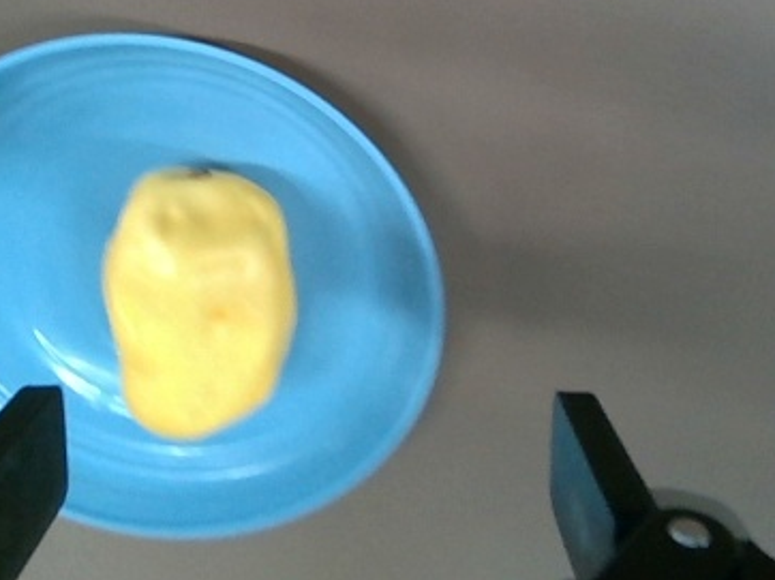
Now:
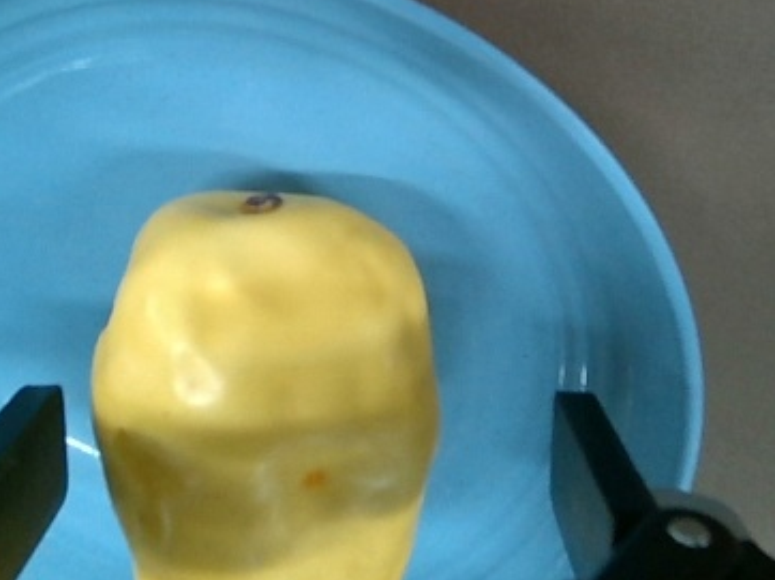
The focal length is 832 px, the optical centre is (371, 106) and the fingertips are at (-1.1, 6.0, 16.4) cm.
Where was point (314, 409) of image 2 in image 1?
[220, 277]
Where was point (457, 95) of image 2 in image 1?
[310, 122]
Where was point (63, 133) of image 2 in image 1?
[89, 135]
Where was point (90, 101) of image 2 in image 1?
[104, 117]
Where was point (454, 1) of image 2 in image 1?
[301, 68]
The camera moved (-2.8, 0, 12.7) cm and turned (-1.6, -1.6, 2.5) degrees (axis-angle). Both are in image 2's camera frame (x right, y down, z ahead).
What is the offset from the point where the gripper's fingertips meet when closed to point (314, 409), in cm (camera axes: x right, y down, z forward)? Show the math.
Match in image 1: (220, 277)
Lens distortion: small
Without the rotation = (220, 277) rotated by (1.6, 1.6, -2.5) degrees = (252, 258)
Parallax in y = 258 - 409 = -151 px
Pixels from centre = 258 - 106 = 152 px
Depth = (focal length * move down - pixels from centre * move ahead) / parallax = (832 * 0 - 152 * 12.7) / (-151) = (0 - 1930.4) / (-151) = -1930.4 / (-151) = 12.8 cm
Right of the camera = (x - centre x) * depth / focal length = (314 - 371) * 12.8 / 832 = -0.9 cm
Down from the camera = (y - centre y) * depth / focal length = (409 - 106) * 12.8 / 832 = 4.7 cm
Offset = (right, down, depth) - fingertips = (-0.9, 4.7, 12.8) - (-1.1, 6.0, 16.4) = (0.2, -1.3, -3.6) cm
Between the fingers? maybe
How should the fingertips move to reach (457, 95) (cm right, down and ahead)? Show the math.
Match in image 1: (310, 122)
Lens distortion: small
Without the rotation = (310, 122) rotated by (1.6, 1.6, -2.5) degrees = (334, 101)
Parallax in x = 334 - 457 = -123 px
Pixels from centre = 334 - 371 = -37 px
Depth = (focal length * move right - pixels from centre * move ahead) / parallax = (832 * (-2.8) - (-37) * 12.7) / (-123) = (-2329.6 - (-469.9)) / (-123) = -1859.7 / (-123) = 15.1 cm
Right of the camera = (x - centre x) * depth / focal length = (457 - 371) * 15.1 / 832 = 1.6 cm
Down from the camera = (y - centre y) * depth / focal length = (95 - 106) * 15.1 / 832 = -0.2 cm
Offset = (right, down, depth) - fingertips = (1.6, -0.2, 15.1) - (-1.1, 6.0, 16.4) = (2.7, -6.2, -1.3) cm
Between the fingers? no
